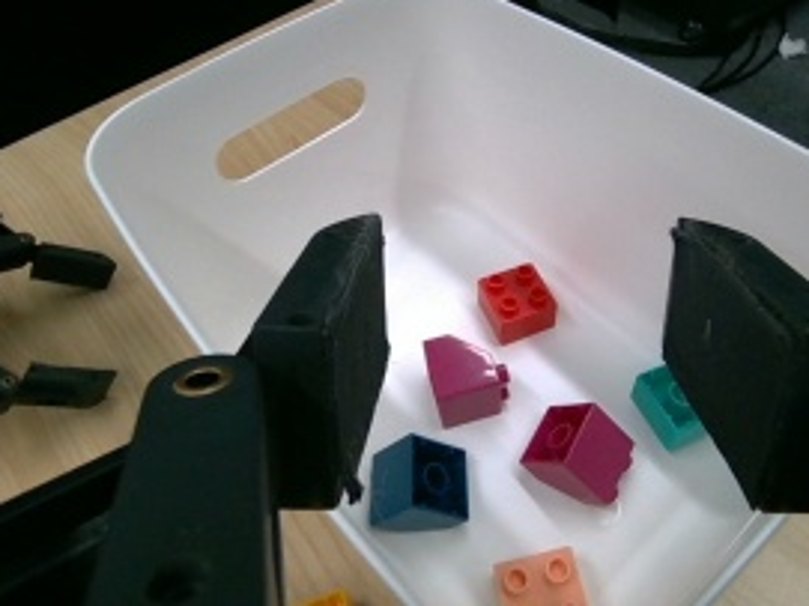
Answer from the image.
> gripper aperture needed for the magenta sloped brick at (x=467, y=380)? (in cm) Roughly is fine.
Approximately 3 cm.
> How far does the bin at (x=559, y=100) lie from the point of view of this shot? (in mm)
Approximately 292 mm.
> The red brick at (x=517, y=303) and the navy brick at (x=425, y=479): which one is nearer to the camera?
The navy brick.
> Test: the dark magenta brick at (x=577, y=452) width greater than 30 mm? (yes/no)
Yes.
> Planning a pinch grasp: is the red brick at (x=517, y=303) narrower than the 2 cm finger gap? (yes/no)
No.
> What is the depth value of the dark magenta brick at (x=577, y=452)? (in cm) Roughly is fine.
Approximately 27 cm.
